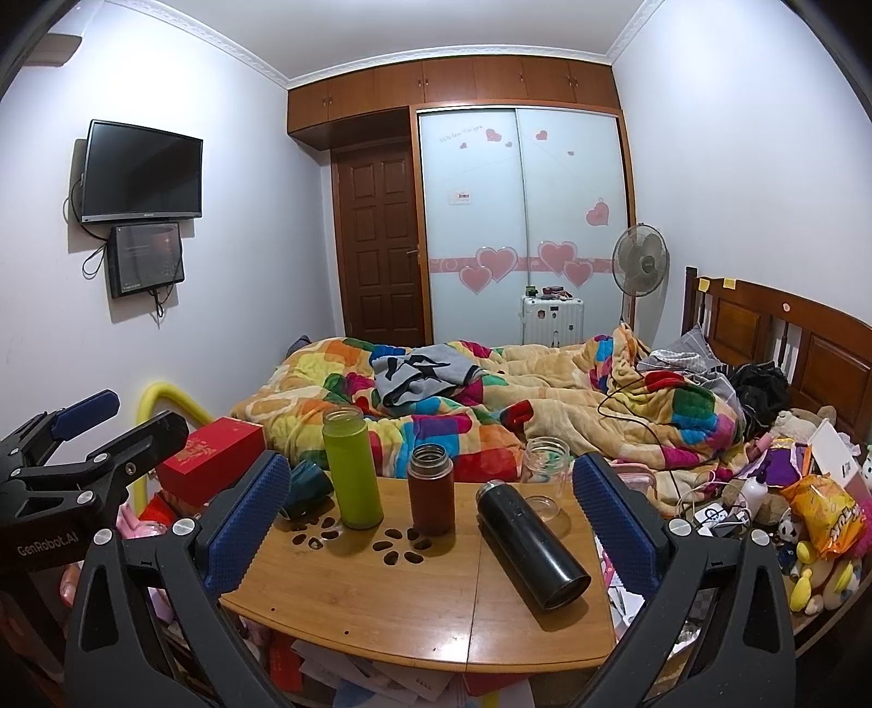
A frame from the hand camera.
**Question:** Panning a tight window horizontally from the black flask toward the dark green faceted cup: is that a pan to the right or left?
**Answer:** left

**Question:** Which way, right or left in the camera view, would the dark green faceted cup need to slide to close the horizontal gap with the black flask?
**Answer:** right

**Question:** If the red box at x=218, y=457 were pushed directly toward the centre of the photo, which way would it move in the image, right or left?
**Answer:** right

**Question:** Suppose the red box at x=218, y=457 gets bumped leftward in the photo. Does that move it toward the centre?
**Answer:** no

